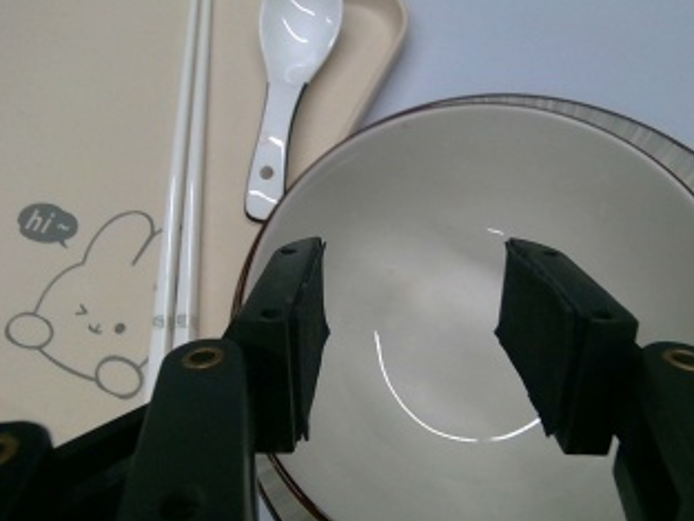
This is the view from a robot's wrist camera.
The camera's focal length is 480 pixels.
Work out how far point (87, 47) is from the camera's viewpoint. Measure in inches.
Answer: 10.7 in
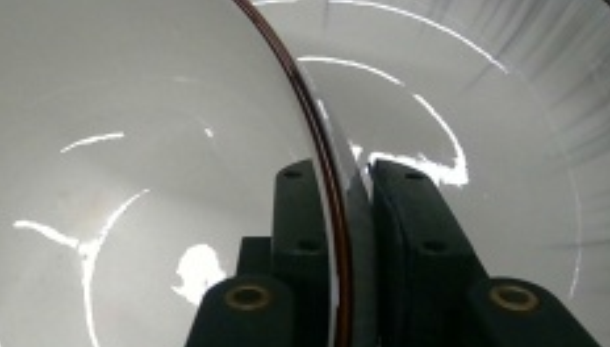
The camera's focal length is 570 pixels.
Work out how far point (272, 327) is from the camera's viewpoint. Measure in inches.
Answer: 2.6 in
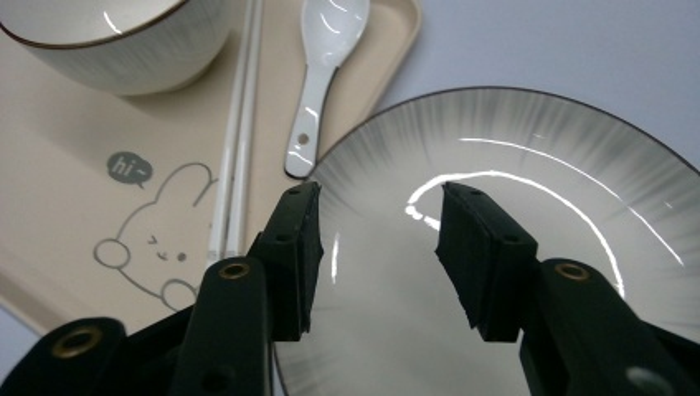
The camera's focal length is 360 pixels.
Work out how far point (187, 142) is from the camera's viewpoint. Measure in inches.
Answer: 8.2 in
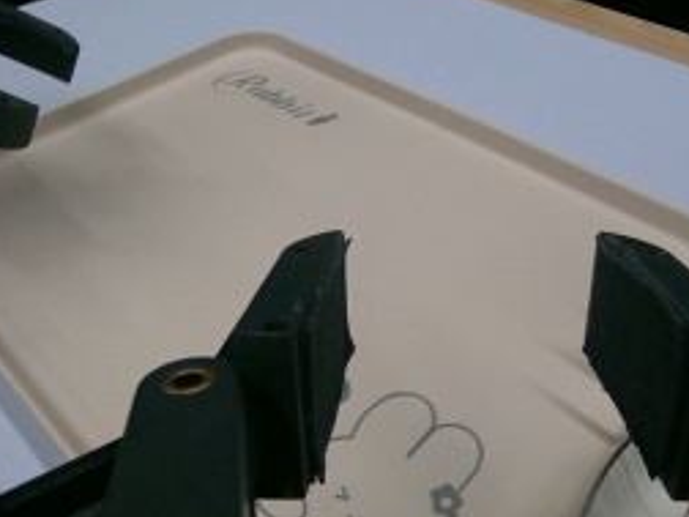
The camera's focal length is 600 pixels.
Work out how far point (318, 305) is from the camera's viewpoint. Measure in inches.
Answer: 3.2 in
